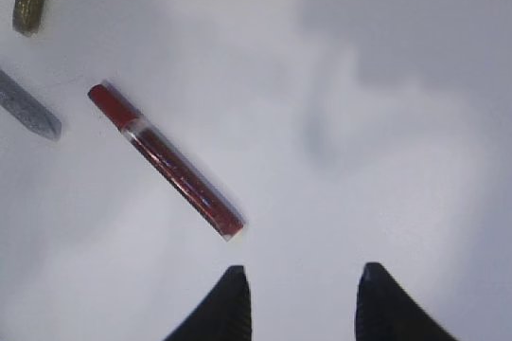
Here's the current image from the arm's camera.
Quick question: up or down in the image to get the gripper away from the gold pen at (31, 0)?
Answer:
down
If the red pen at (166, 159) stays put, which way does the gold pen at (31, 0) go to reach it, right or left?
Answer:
right
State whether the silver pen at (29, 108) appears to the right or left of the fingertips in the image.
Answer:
left
